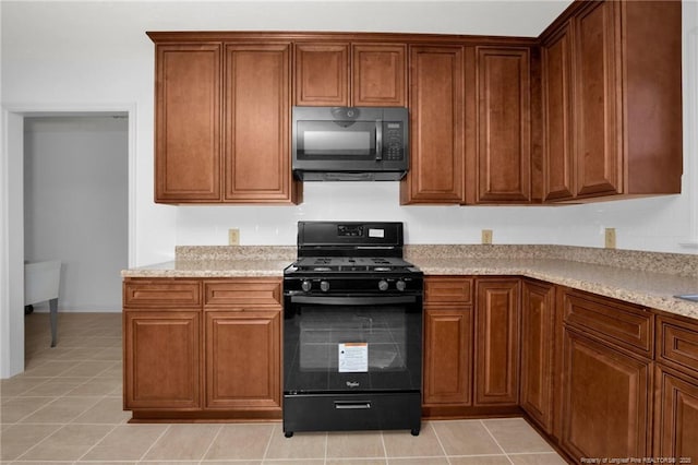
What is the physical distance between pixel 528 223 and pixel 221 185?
2.19m

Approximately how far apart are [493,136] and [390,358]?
5.07ft

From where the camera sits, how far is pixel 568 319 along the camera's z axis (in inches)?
72.6

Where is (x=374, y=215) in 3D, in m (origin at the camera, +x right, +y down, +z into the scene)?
(0.19, -0.12, 2.84)

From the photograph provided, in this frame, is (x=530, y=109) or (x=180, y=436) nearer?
(x=180, y=436)

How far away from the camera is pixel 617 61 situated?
72.7 inches

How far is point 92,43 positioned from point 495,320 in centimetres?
316

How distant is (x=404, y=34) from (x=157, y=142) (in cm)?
170

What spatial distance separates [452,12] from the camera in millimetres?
2285

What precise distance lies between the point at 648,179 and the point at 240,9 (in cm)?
233

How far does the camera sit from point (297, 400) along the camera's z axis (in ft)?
6.96

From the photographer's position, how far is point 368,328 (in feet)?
7.03

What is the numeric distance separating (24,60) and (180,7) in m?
1.60

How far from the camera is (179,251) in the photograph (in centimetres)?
281

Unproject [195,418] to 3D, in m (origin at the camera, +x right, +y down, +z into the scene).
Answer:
(-0.88, 1.07, 2.26)

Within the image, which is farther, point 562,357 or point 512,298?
point 512,298

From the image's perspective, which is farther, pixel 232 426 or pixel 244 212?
pixel 244 212

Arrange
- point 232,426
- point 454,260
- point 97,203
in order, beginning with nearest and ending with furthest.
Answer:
point 232,426 → point 454,260 → point 97,203

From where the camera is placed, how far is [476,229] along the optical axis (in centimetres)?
288

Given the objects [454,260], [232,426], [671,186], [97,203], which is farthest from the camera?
[97,203]

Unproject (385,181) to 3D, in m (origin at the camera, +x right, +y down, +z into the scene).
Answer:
(0.27, -0.37, 2.84)

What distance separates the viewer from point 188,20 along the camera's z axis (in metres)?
2.38

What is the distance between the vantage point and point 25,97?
294cm
